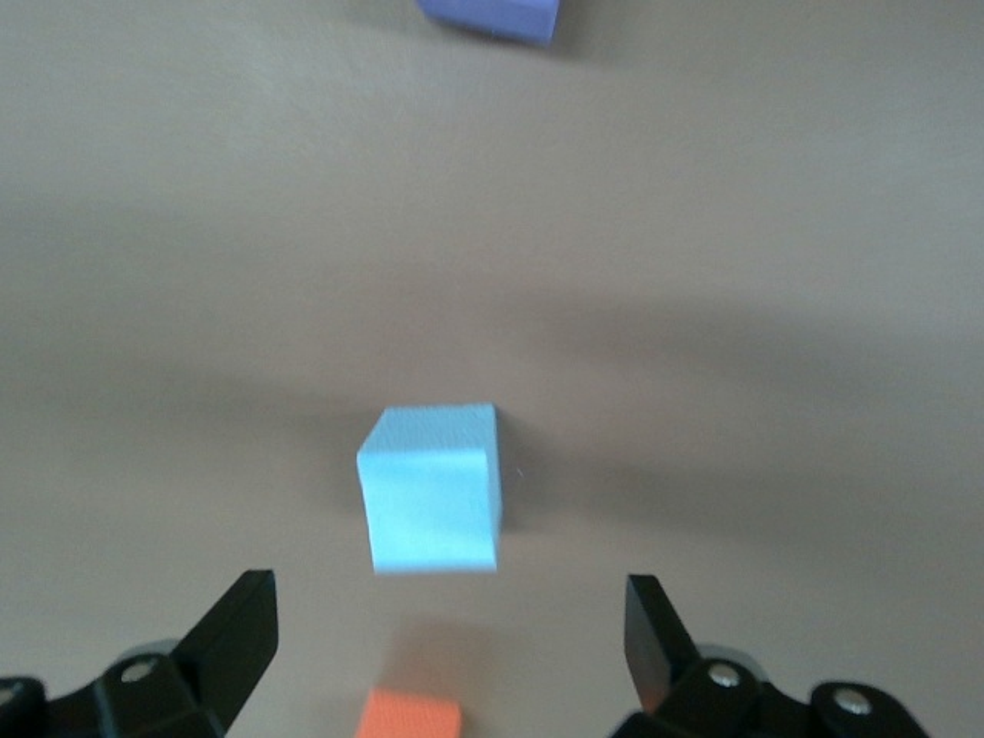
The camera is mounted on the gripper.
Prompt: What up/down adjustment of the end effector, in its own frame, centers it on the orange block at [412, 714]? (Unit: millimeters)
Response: Down by 185 millimeters.

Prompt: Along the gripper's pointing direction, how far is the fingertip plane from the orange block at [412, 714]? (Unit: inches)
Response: ~8 inches.

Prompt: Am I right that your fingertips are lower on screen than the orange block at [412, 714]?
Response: No.

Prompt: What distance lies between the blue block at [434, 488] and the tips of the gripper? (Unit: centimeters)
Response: ~9 centimeters.

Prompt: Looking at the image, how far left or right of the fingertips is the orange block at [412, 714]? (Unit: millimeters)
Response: Left by 41 millimeters.

